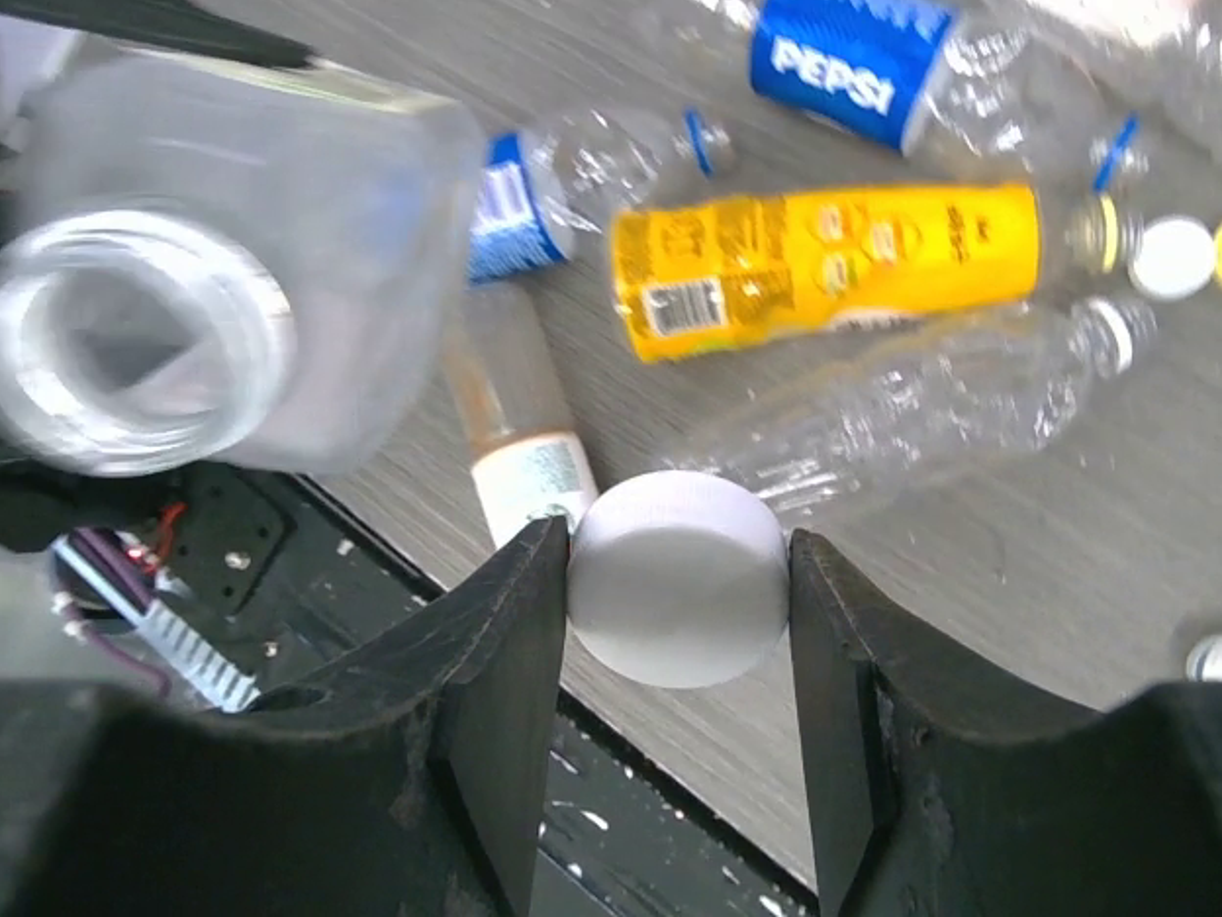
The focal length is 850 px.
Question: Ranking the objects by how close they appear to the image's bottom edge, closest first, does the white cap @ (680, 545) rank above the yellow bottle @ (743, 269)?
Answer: yes

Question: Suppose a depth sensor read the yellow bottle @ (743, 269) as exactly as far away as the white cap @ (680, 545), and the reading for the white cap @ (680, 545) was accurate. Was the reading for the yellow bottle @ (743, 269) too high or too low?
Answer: too low

